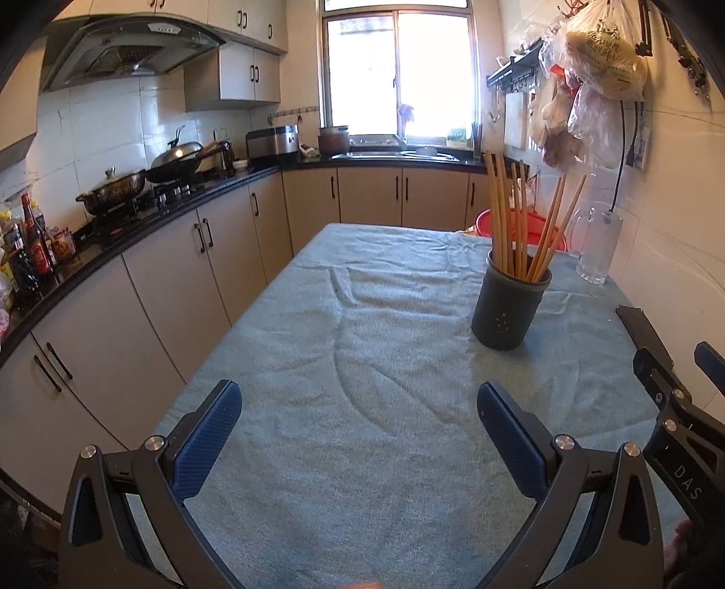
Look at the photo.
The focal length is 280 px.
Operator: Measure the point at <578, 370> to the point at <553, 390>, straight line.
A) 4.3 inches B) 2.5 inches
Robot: B
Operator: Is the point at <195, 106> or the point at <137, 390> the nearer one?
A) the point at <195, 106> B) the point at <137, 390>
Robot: B
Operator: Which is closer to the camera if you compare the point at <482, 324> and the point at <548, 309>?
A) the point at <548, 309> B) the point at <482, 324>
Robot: B
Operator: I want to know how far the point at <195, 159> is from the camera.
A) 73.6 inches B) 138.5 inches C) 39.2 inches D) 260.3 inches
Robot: C
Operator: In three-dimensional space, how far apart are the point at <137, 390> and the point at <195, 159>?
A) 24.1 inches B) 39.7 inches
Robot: B
